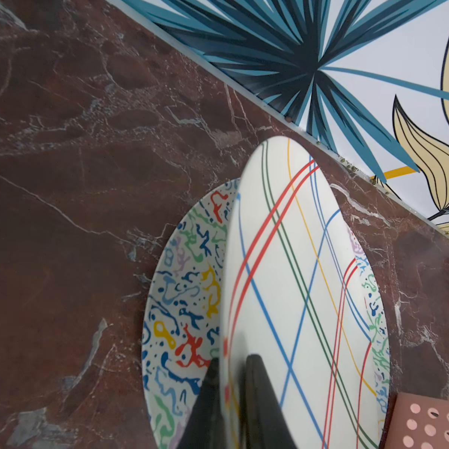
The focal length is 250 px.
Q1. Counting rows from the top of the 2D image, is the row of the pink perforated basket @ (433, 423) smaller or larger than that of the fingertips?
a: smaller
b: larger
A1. b

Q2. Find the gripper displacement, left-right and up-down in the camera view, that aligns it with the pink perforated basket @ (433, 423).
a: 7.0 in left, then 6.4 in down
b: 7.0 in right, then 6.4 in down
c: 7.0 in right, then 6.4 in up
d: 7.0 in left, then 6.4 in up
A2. b

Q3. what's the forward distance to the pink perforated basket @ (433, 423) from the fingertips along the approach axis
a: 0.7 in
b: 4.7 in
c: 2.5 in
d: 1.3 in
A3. c

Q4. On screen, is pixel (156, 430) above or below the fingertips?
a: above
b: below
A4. b

